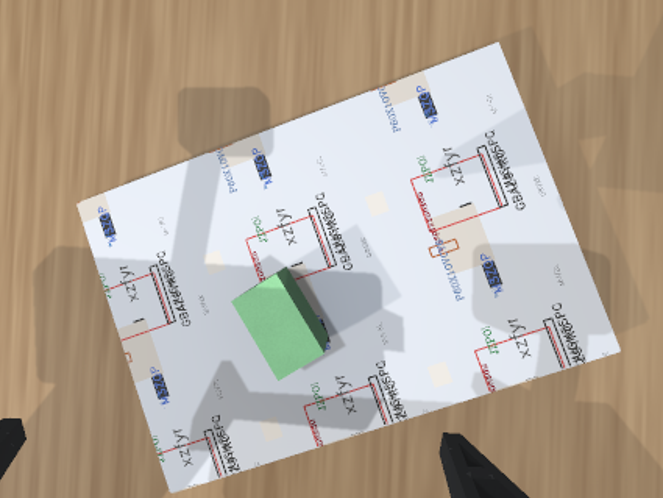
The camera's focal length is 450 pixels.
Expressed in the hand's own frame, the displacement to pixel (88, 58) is 10.1 cm left, 7.8 cm up and 17.0 cm forward.
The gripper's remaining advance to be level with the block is 6.9 cm.
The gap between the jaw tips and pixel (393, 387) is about 11.3 cm.
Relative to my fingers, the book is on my right.
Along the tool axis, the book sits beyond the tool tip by 10.3 cm.
